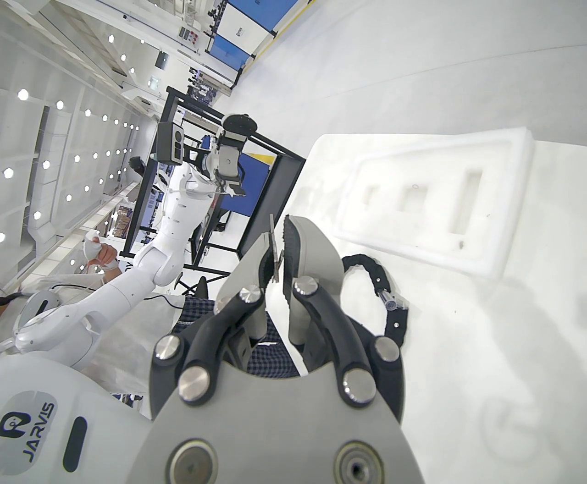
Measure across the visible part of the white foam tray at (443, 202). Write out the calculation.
Physical size ≈ 20.3 cm
Edges: (416, 259), (447, 137)
Size in pixels = √((447 − 416)² + (259 − 137)²) = 126 px
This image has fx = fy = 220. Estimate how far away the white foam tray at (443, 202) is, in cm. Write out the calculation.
Depth = focal length × physical size / size in pixels = 220 × 20.3 / 126 = 35.4 cm
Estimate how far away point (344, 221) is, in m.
0.495
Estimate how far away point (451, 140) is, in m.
0.332
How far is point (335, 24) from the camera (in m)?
2.220
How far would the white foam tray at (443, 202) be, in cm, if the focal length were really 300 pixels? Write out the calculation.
Depth = focal length × physical size / size in pixels = 300 × 20.3 / 126 = 48.3 cm
